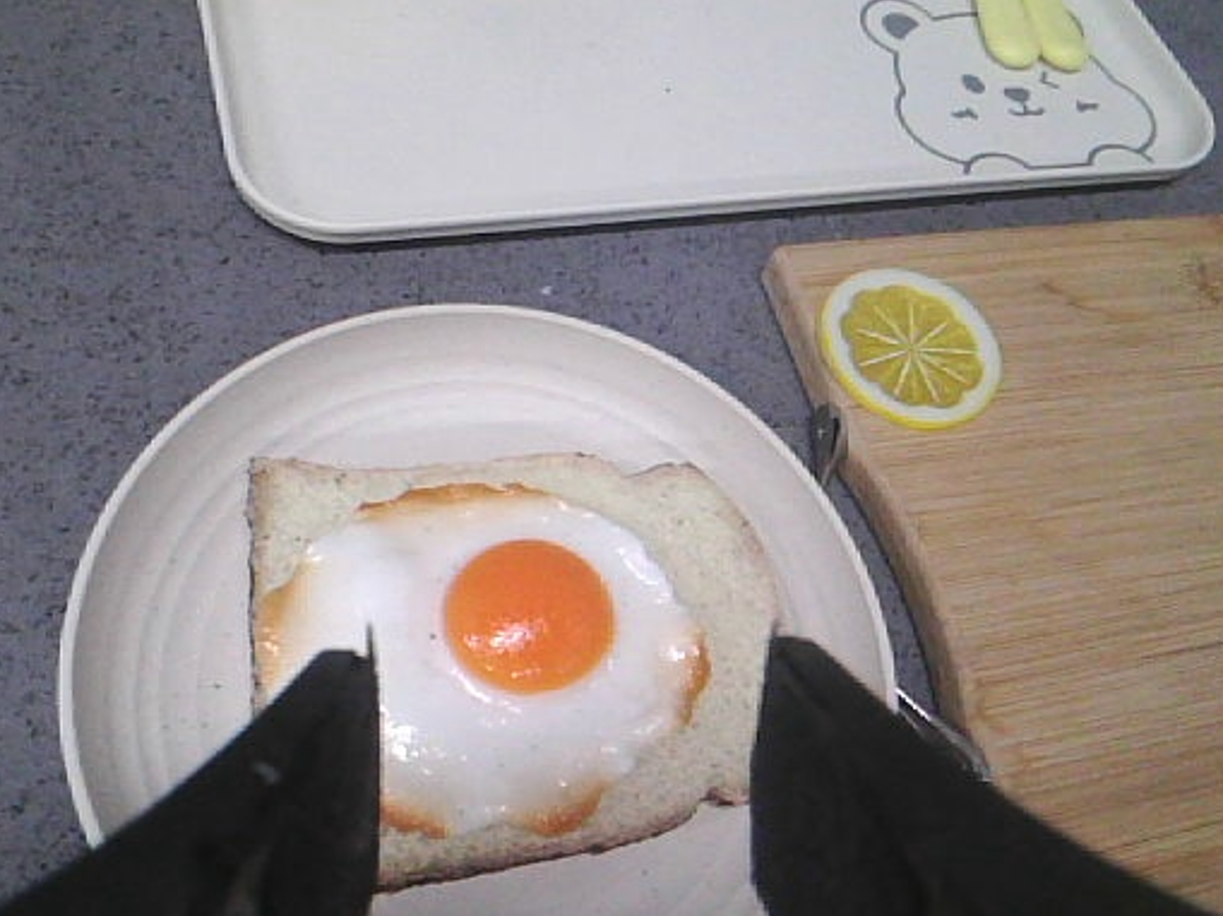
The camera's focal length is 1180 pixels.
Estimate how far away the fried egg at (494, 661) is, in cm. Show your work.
Real size ≈ 8.9 cm
Edge pixels: (359, 513), (608, 787)
Apparent size = sqrt((608 - 359)^2 + (787 - 513)^2) = 370 px
Depth = focal length * real size / apparent size = 1180 * 8.9 / 370 = 28.4 cm
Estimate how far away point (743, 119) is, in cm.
42.6
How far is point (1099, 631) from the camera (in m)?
0.33
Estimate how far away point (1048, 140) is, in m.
0.45
